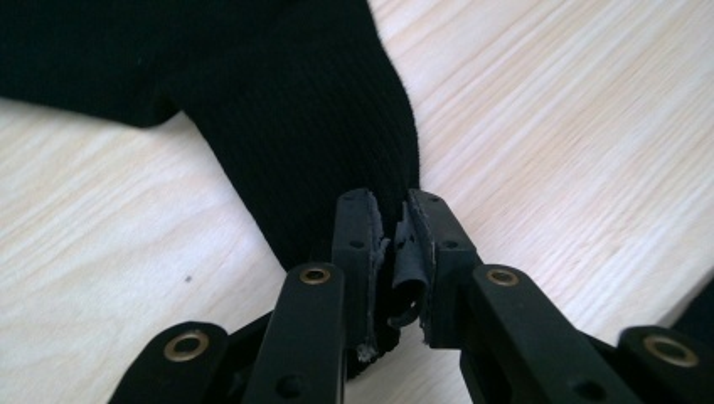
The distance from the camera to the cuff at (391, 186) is 4.1 in.
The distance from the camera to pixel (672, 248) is 4.8 in.
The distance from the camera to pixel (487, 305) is 2.5 in.
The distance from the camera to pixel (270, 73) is 4.8 in.
